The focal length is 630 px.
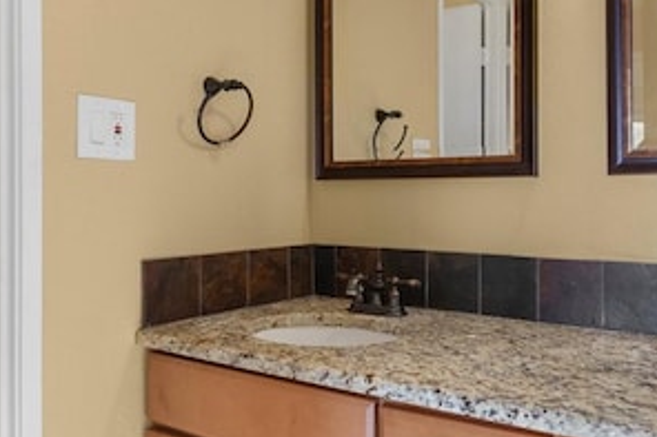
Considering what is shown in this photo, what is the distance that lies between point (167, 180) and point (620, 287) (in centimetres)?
111

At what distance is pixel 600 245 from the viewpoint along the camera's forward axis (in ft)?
4.64

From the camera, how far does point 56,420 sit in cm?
141

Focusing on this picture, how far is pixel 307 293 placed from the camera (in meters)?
1.96

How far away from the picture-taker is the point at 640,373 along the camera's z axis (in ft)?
3.39

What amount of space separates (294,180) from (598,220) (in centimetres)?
92

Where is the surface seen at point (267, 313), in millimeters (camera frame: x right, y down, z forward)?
(-147, 247, 1683)

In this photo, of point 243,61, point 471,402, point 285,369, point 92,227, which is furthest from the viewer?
point 243,61

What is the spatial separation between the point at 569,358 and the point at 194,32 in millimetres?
1190

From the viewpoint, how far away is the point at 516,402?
92 centimetres

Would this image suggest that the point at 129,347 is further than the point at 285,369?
Yes

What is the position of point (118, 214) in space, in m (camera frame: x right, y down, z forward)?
(-0.46, -0.01, 1.50)

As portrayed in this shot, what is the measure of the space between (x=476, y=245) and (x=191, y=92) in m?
0.83

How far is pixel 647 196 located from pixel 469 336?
20.3 inches

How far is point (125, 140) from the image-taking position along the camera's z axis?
151cm

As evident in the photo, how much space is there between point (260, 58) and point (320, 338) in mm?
806

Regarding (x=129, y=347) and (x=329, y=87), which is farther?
(x=329, y=87)

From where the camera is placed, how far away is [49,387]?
4.56 ft

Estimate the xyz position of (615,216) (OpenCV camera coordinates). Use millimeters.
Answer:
(675, -5, 1389)

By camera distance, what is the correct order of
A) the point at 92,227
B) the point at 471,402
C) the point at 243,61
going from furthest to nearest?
the point at 243,61
the point at 92,227
the point at 471,402

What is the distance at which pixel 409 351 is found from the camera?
125 centimetres

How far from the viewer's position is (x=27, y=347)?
53.2 inches

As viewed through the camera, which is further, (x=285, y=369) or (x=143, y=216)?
(x=143, y=216)
